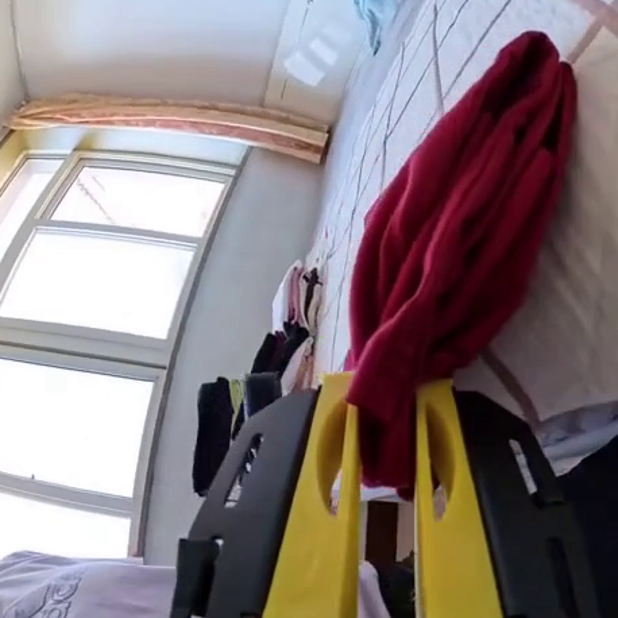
[request] depth of pixel (70, 265)
Give it in m. A rough figure will do.
[reply] 2.0
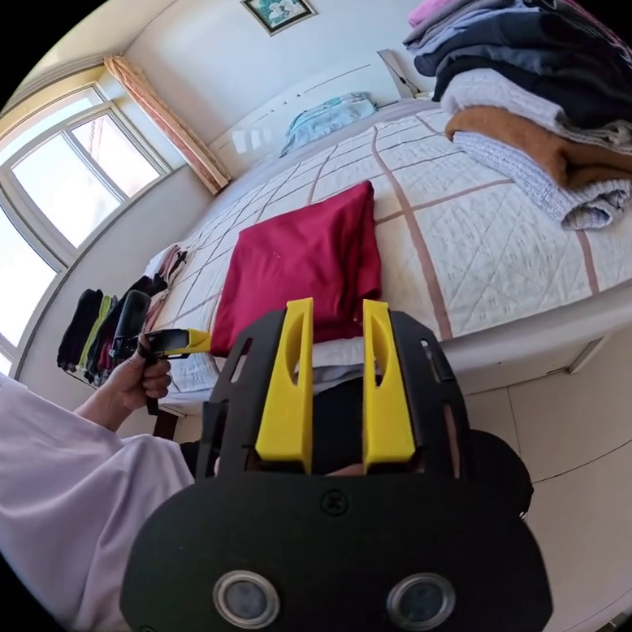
[request] depth of pixel (504, 316)
Give it in m. A rough figure will do.
[reply] 0.2
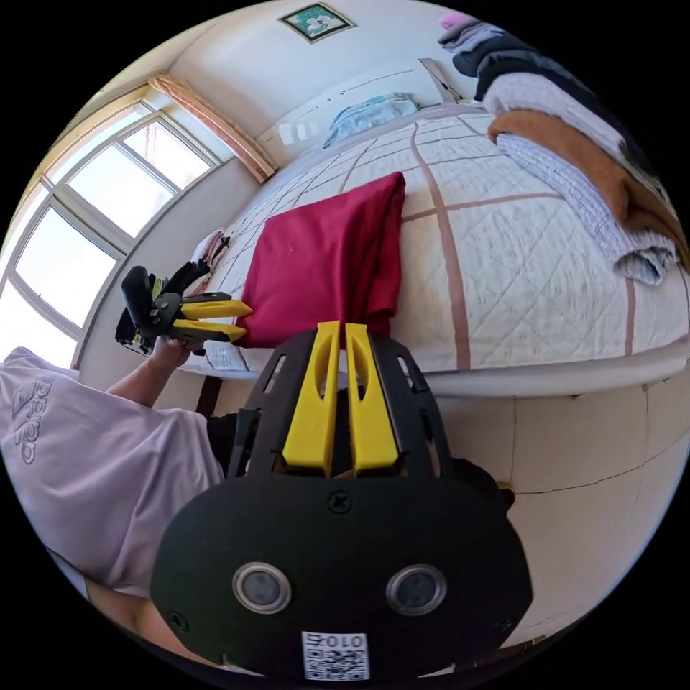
[request] depth of pixel (257, 191)
Give it in m. A rough figure will do.
[reply] 1.5
